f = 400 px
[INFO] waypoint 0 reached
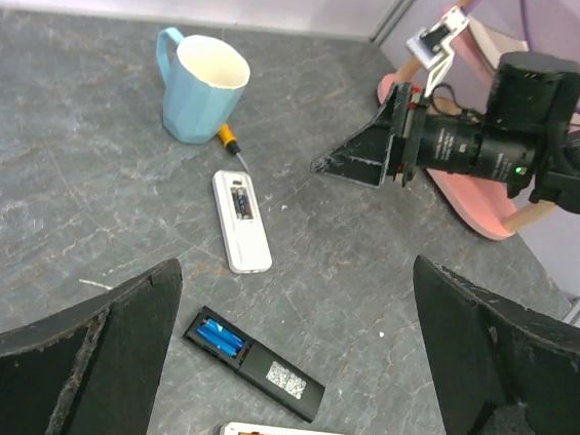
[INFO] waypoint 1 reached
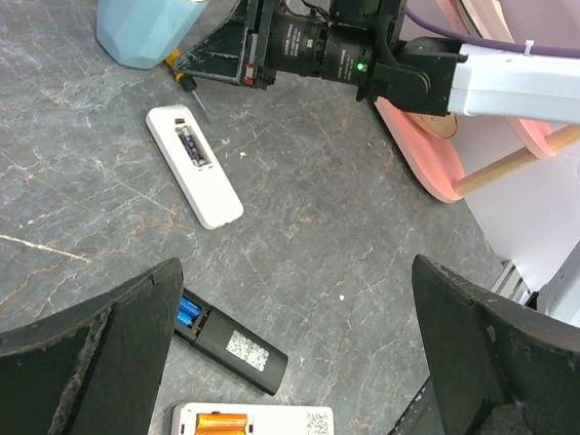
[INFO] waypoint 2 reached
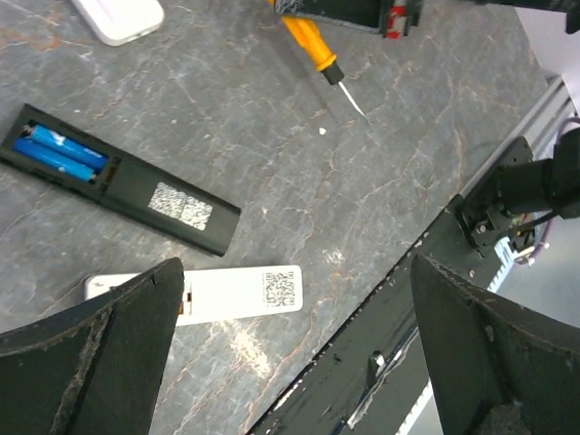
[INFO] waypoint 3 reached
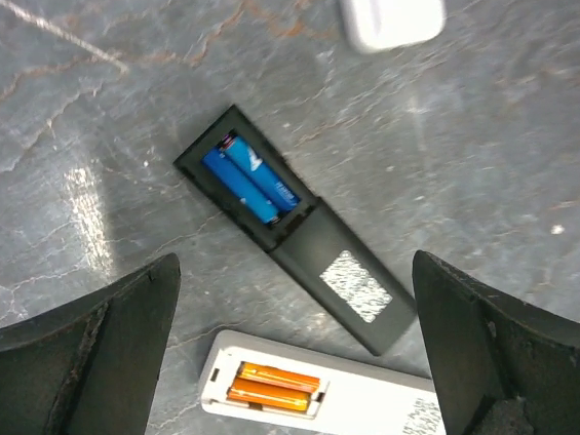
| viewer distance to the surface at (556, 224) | 0.261 m |
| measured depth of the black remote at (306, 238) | 0.196 m |
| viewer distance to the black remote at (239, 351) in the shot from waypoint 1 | 0.348 m |
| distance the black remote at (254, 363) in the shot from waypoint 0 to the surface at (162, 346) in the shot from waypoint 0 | 0.278 m |
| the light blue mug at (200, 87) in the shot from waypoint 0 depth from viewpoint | 0.425 m |
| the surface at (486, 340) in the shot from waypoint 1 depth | 0.088 m |
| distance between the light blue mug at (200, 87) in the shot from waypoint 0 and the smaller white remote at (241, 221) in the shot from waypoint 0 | 0.152 m |
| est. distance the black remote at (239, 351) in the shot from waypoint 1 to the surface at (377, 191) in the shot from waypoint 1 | 0.356 m |
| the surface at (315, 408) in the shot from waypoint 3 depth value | 0.209 m |
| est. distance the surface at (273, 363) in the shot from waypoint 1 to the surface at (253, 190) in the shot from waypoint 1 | 0.187 m |
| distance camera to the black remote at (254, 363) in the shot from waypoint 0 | 0.391 m |
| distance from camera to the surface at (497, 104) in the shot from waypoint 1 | 0.364 m |
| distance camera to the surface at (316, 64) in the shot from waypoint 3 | 0.198 m |
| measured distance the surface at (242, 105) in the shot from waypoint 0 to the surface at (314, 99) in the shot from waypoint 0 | 0.154 m |
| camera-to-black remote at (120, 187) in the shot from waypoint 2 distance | 0.257 m |
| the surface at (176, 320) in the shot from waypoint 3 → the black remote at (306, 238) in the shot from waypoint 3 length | 0.076 m |
